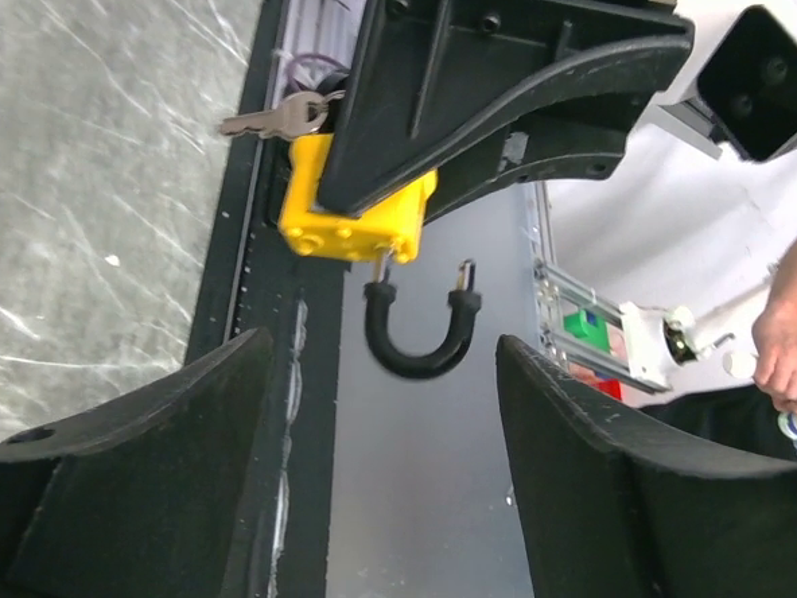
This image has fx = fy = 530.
I need to line up with the black hook. How far sideways in cm?
right 0.9

